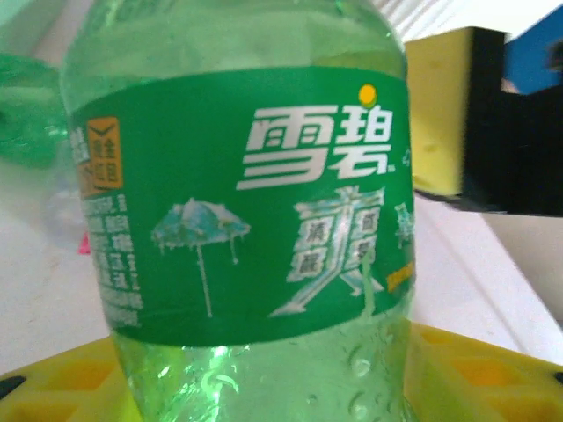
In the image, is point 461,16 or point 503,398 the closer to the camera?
point 503,398

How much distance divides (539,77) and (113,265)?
636mm

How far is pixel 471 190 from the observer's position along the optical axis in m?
0.120

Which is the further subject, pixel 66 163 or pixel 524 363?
pixel 66 163

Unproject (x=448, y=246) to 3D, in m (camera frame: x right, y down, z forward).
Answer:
(0.212, 0.046, 0.440)

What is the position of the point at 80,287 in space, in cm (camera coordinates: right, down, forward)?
(-11.4, 4.4, 19.5)

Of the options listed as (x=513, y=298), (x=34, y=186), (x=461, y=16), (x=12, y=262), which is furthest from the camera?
(x=513, y=298)

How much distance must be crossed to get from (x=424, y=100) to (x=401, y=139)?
6.1 centimetres

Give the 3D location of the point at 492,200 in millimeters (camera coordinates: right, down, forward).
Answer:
(75, -4, 123)

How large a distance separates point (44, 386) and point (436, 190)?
118 mm

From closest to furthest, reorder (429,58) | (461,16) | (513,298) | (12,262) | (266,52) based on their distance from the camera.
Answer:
1. (266,52)
2. (429,58)
3. (12,262)
4. (461,16)
5. (513,298)

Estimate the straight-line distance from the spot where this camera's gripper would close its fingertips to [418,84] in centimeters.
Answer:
9.0

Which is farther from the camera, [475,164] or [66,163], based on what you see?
[66,163]

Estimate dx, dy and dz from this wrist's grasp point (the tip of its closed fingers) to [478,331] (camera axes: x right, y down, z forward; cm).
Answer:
(21.9, 10.1, 29.2)

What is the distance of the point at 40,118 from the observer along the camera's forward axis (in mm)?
179

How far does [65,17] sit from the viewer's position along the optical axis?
278 millimetres

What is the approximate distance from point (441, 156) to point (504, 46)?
44mm

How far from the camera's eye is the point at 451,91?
0.378ft

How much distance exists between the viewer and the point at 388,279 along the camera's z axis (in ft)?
0.210

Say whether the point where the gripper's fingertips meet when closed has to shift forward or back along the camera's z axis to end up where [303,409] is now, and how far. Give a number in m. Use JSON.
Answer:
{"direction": "back", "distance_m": 0.036}

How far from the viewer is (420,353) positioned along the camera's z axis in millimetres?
73

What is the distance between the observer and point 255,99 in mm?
51

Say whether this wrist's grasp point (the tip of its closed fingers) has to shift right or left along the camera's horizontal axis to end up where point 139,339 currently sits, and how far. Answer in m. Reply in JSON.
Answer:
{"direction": "left", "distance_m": 0.026}

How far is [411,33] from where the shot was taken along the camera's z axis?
30.9cm

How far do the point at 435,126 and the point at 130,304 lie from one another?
0.106 metres

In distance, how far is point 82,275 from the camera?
0.198 m

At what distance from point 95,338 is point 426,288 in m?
0.316
